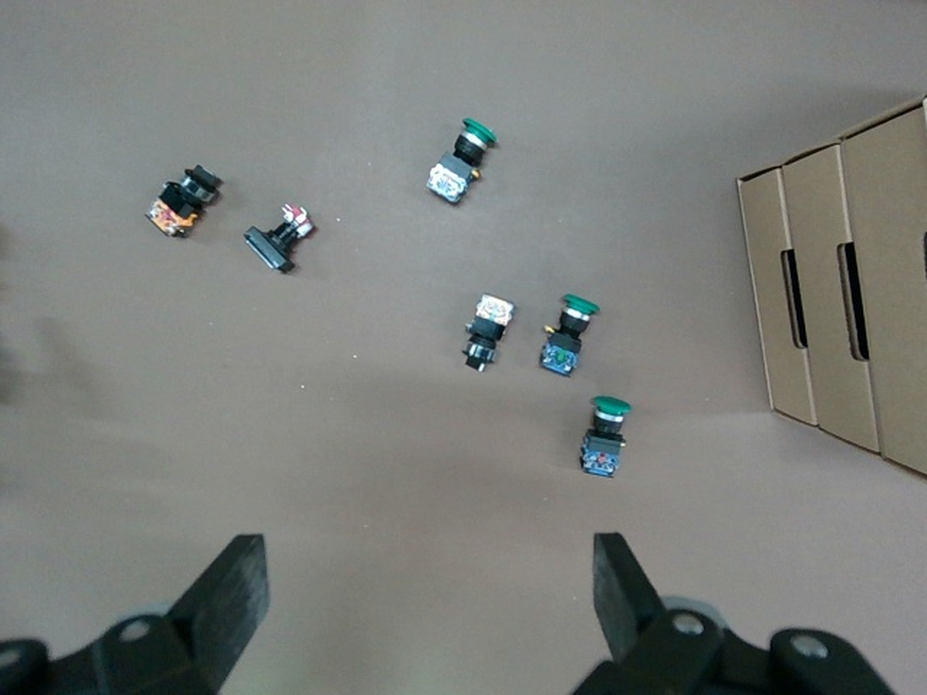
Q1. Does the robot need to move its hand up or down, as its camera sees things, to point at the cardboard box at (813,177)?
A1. Up.

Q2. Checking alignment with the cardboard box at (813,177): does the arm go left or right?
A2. Right.

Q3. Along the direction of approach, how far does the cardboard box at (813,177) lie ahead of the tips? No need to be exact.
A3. 0.28 m.

